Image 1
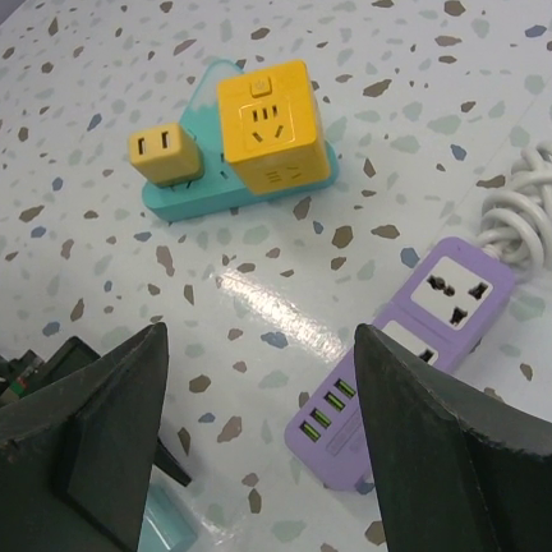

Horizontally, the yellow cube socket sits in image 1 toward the left.
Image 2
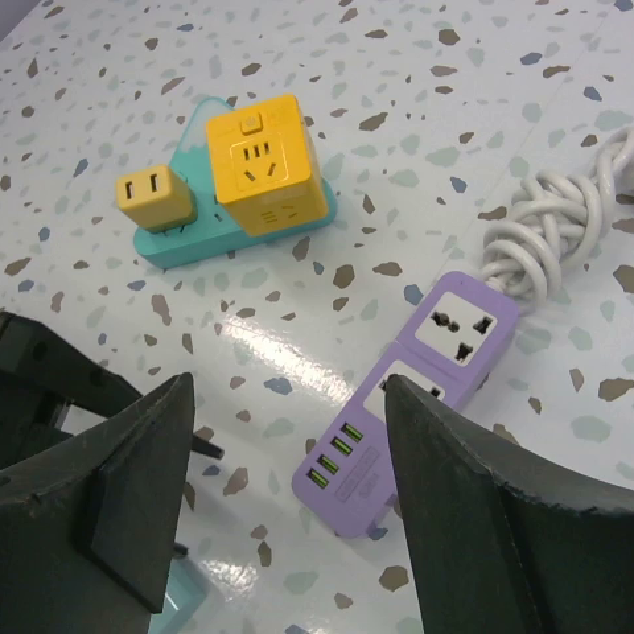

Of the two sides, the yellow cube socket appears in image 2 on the left.
